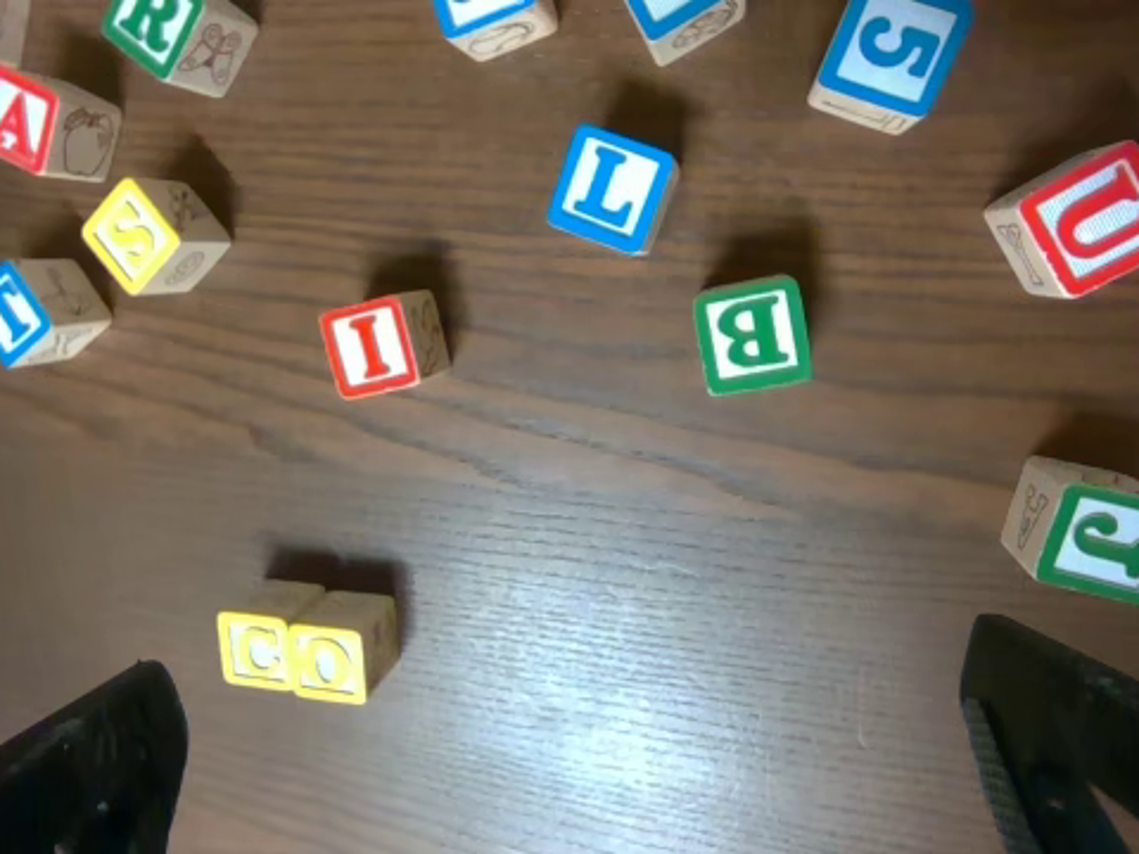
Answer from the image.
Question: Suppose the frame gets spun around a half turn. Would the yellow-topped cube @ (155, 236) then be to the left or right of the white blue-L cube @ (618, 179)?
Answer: Right.

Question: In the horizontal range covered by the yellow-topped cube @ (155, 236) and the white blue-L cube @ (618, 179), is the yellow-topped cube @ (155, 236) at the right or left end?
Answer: Left.

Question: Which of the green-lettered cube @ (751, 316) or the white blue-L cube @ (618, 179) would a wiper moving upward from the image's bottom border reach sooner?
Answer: The green-lettered cube.

